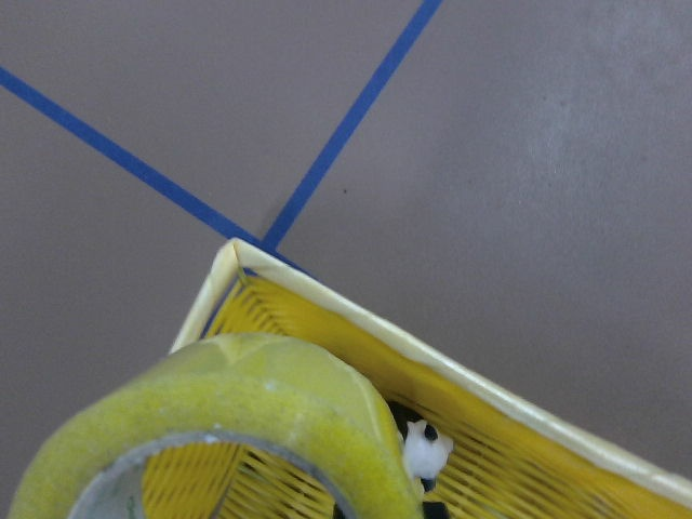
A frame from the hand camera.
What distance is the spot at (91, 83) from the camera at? 35.2 centimetres.
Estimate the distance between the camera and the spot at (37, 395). 32.3 centimetres.
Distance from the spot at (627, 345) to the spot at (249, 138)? 27.7 centimetres.
